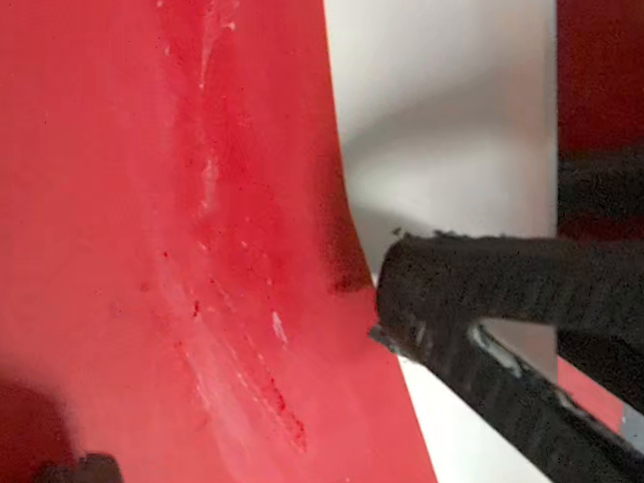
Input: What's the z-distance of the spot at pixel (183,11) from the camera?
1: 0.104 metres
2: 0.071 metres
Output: 1
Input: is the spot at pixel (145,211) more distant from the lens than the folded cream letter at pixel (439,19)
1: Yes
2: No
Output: 2
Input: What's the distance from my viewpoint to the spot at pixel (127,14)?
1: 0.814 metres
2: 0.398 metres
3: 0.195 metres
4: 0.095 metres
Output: 4
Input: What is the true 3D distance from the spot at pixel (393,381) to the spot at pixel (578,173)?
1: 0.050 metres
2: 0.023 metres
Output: 1
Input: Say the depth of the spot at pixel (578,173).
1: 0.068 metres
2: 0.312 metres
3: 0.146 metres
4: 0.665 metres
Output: 3
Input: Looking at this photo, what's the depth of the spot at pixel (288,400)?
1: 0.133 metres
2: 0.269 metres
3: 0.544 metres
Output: 1
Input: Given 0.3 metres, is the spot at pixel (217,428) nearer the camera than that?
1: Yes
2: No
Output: 1
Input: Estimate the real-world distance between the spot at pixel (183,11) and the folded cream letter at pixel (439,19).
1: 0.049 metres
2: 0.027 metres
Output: 1
